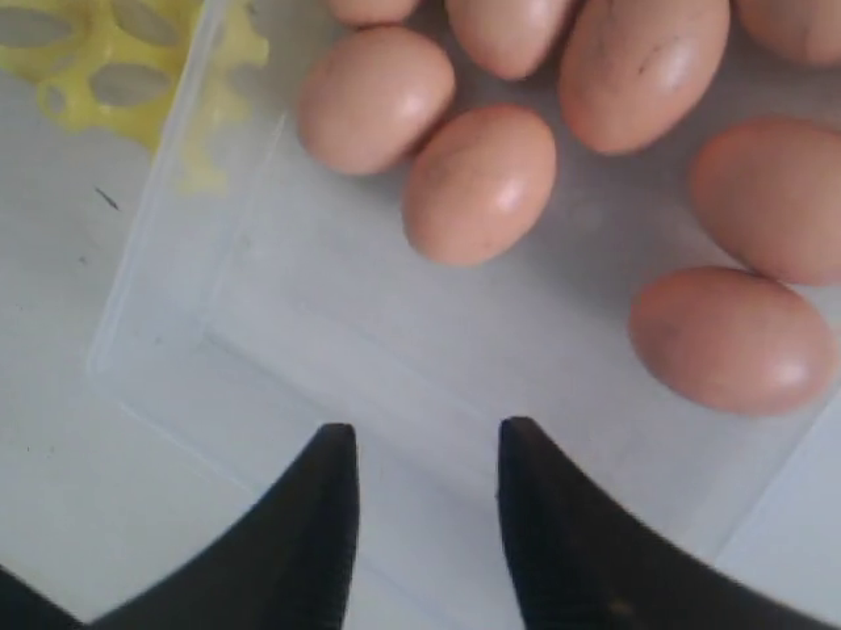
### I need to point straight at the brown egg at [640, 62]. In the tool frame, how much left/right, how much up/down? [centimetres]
6.1 centimetres to the right, 6.9 centimetres up.

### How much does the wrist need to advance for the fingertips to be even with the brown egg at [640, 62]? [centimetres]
8.9 centimetres.

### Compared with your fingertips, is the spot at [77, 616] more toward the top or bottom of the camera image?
Bottom.

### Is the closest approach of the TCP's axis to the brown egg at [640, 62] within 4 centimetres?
No.

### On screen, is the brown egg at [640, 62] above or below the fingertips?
Above.

